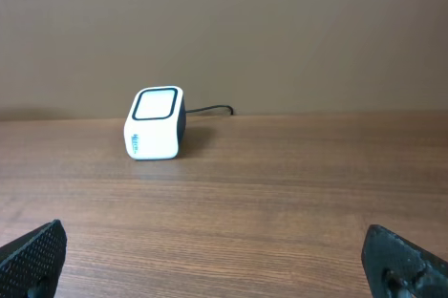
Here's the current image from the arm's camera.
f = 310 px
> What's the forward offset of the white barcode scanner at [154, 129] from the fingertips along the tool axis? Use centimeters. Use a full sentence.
Along where the gripper points, the separation between its tips and the white barcode scanner at [154, 129] is 37.6 centimeters.
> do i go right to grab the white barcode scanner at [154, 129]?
nope
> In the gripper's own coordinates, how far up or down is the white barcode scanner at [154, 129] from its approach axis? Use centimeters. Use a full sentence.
The up/down move of the end effector in its own frame that lines it up with the white barcode scanner at [154, 129] is 14.1 centimeters down.
